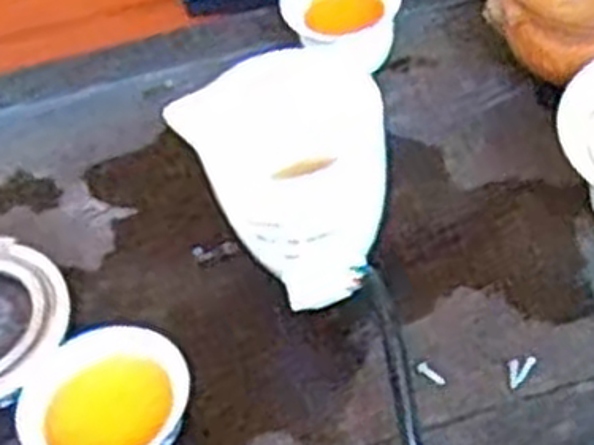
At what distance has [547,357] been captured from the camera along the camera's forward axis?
18.62 inches

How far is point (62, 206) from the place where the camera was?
57.2 cm

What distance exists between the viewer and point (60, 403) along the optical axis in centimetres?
46.9

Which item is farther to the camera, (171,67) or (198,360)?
(171,67)

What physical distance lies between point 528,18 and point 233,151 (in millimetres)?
151

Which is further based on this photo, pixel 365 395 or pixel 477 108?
pixel 477 108

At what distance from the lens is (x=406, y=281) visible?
510 millimetres

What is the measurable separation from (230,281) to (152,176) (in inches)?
3.13

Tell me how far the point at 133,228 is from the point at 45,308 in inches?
2.65

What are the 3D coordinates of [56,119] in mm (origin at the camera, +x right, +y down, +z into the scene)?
(-120, -52, 603)

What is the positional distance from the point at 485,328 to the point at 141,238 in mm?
168

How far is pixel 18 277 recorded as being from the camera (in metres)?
0.516

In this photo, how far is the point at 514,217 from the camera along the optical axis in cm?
52.3

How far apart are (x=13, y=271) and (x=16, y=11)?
0.255 meters

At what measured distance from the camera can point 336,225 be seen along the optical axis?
0.491 metres

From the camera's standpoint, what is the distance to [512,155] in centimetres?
54.4

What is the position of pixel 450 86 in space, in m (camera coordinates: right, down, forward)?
(0.077, -0.069, 0.579)

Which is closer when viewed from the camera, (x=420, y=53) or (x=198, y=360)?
(x=198, y=360)

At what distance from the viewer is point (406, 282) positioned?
20.04 inches

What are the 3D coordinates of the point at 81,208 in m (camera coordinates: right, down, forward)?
(-0.101, -0.007, 0.569)

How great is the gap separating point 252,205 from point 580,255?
0.479ft
